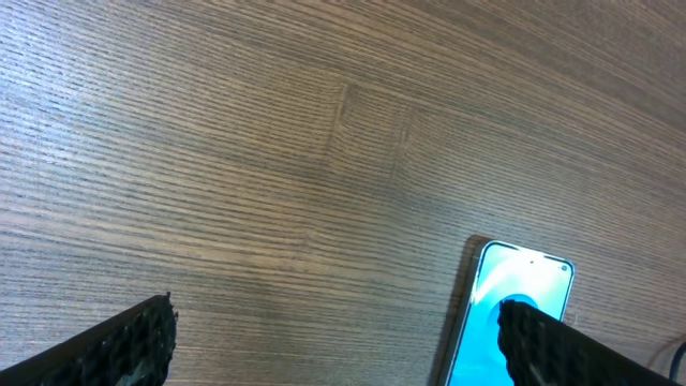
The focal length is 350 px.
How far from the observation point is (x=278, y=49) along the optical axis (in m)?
0.16

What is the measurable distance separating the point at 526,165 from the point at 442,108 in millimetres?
66

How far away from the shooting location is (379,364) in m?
0.18

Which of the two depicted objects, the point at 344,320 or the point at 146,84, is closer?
the point at 146,84

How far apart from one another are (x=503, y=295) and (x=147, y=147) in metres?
0.20

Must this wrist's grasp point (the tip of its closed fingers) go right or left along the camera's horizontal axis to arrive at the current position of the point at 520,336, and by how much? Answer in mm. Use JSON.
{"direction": "right", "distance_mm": 46}

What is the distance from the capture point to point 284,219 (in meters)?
0.16

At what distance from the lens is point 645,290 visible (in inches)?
9.71

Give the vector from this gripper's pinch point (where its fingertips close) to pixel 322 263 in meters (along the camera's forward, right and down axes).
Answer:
(0.076, -0.010, 0.000)

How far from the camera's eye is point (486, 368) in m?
0.20

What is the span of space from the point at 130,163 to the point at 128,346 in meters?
0.09

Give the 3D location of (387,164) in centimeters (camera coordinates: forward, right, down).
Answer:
(17.9, 2.2, -1.5)

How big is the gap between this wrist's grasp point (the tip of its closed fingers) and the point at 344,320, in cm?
8.6

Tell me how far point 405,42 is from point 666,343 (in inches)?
11.50

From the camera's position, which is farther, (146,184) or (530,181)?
(530,181)

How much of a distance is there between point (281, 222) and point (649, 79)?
265 mm

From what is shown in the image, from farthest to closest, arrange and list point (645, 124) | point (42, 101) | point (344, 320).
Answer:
point (645, 124)
point (344, 320)
point (42, 101)

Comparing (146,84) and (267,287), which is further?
(267,287)

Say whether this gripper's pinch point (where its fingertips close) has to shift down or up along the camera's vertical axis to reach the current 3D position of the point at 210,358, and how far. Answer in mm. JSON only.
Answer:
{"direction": "down", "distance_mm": 41}

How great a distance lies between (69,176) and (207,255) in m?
0.06

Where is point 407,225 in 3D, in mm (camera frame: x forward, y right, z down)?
(184, 34, 17)

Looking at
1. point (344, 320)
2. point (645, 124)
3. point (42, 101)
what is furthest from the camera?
point (645, 124)

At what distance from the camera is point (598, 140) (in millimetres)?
224

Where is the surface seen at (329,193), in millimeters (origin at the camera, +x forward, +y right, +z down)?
(170, -7, 0)

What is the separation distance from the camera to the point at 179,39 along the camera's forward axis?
14.6 centimetres

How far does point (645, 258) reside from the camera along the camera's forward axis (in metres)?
0.24

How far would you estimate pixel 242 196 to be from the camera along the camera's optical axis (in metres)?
0.16
